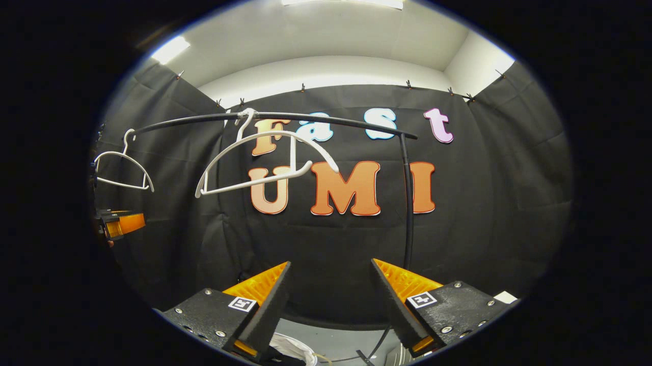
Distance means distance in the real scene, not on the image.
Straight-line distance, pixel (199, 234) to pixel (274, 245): 58.0 cm.
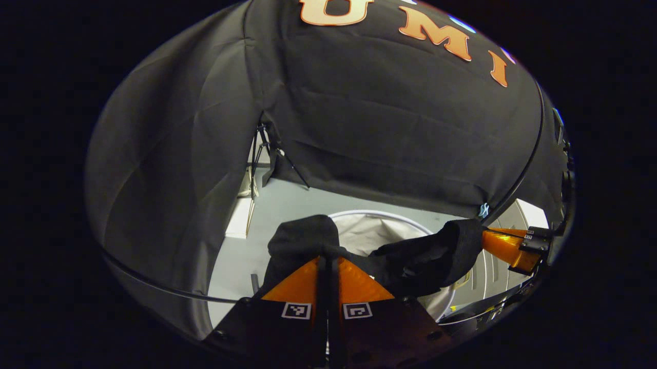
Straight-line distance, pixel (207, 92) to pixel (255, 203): 71.2 cm.
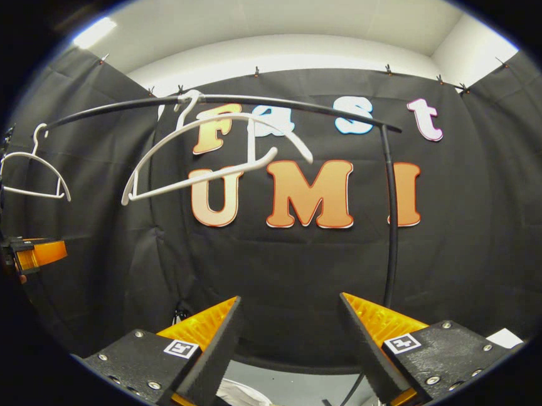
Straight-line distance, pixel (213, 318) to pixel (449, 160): 113.9 cm.
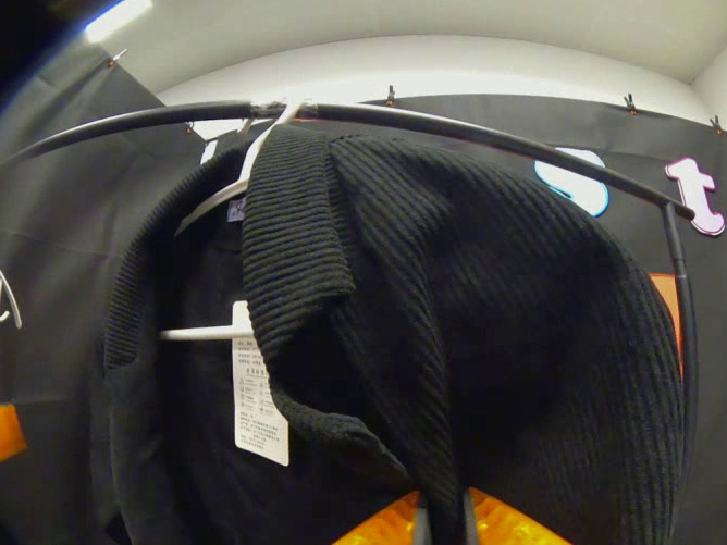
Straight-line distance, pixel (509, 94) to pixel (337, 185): 120.8 cm.
